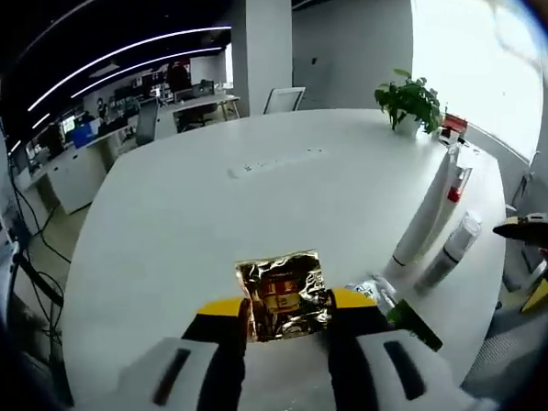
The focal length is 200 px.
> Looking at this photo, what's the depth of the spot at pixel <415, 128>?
Its depth is about 71.0 centimetres.
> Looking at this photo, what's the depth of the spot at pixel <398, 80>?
Its depth is about 164.8 centimetres.
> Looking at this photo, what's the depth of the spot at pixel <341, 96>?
Its depth is about 252.9 centimetres.
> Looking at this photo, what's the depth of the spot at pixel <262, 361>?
Its depth is about 15.1 centimetres.
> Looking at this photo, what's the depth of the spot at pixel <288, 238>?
Its depth is about 29.0 centimetres.
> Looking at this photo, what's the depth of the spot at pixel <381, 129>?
Its depth is about 80.1 centimetres.
